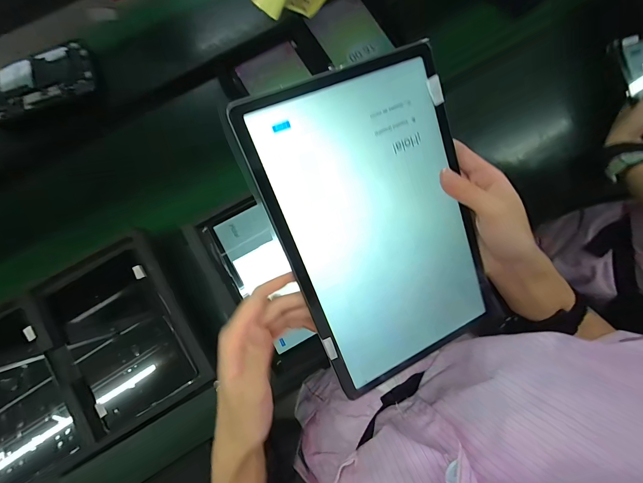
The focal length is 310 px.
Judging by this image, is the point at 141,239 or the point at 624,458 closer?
the point at 624,458

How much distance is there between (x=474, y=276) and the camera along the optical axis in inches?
11.28

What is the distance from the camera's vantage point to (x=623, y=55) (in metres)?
0.505

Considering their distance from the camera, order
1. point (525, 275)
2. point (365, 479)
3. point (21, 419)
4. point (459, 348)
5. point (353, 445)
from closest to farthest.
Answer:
point (365, 479) → point (525, 275) → point (459, 348) → point (353, 445) → point (21, 419)

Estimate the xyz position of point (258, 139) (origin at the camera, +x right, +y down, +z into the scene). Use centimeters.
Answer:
(-4.3, -7.0, 21.0)

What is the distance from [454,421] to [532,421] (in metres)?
0.055

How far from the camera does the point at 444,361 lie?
311 mm

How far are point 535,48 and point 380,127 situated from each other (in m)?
0.957

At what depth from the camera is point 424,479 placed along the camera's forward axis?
211 millimetres

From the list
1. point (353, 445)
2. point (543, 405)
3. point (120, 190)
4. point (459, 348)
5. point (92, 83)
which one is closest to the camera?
point (543, 405)

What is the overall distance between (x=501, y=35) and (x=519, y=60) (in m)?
0.203

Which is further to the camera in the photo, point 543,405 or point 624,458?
point 543,405

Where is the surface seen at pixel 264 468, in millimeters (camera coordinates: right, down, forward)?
(-50, 197, 265)

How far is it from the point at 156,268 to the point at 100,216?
0.221 meters

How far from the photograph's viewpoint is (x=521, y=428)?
205 mm

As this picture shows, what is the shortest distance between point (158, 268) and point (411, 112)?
47.4 cm

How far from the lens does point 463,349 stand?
11.75 inches

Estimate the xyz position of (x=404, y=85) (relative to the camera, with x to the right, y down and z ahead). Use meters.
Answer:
(0.065, -0.122, 0.238)

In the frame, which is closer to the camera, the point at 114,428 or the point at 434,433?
the point at 434,433

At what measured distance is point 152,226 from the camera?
68.0 cm

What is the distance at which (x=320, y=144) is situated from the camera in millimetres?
227

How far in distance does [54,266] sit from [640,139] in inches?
39.81

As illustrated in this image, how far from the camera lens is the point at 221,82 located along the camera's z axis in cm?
72.8
